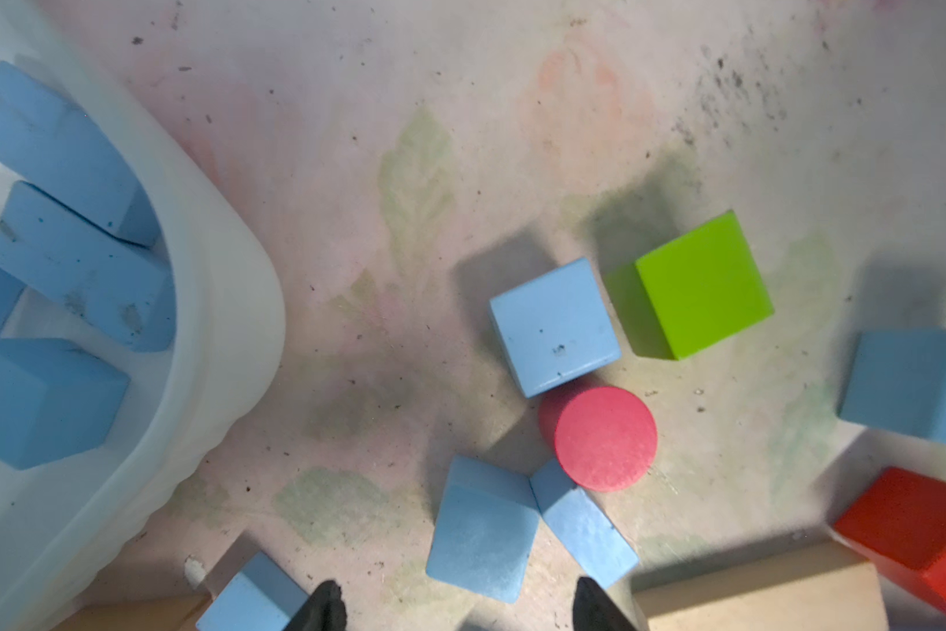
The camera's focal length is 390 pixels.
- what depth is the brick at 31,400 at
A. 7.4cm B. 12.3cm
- B
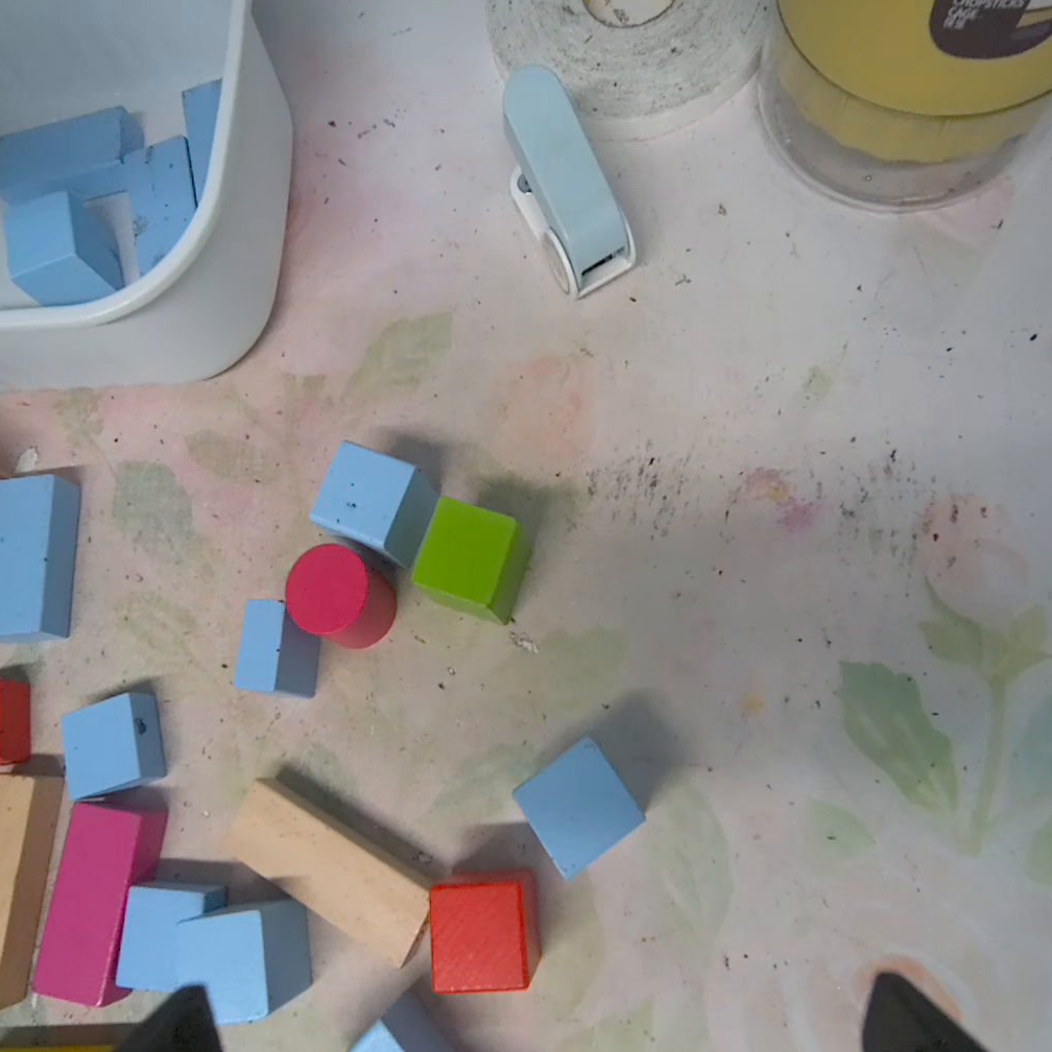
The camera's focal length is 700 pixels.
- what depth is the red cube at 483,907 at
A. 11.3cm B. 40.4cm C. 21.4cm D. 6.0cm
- C
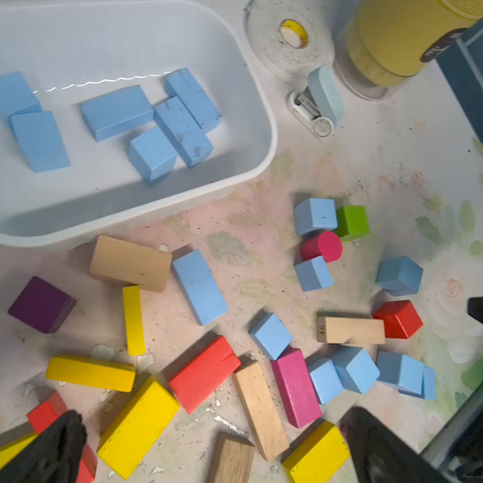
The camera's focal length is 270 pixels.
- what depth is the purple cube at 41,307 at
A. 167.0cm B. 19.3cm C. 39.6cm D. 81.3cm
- B
